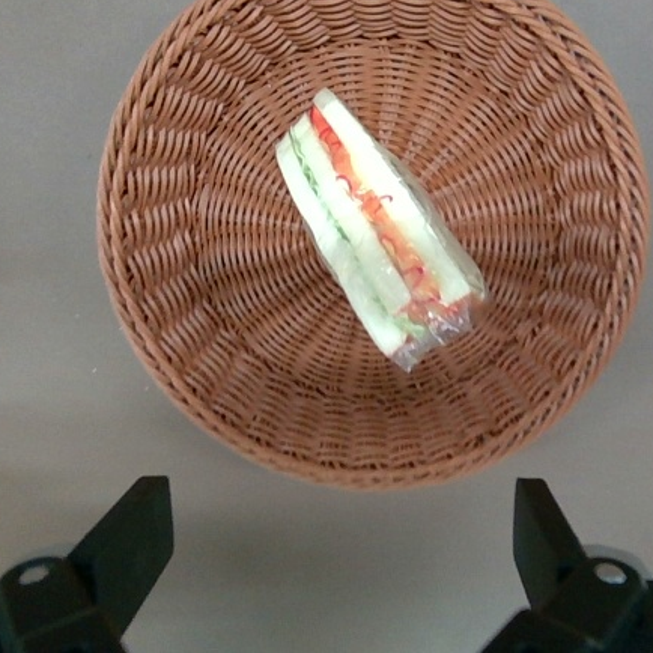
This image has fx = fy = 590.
> Determine the physical width of the basket.
(1) 48.9 centimetres
(2) 28.8 centimetres
2
